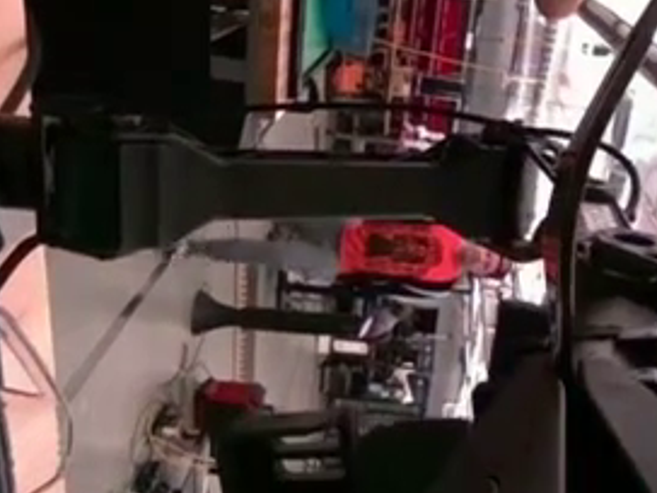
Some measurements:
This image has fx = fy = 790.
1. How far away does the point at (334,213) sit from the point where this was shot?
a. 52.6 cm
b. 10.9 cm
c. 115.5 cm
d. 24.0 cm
a
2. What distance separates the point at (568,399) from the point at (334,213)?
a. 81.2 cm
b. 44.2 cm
b
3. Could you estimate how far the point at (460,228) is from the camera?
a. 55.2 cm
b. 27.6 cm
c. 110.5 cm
a
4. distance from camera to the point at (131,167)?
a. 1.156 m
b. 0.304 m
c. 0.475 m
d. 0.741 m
c
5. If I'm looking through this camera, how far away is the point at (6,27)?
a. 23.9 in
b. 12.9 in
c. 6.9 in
a
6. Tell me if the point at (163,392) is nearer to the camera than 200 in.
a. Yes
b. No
a
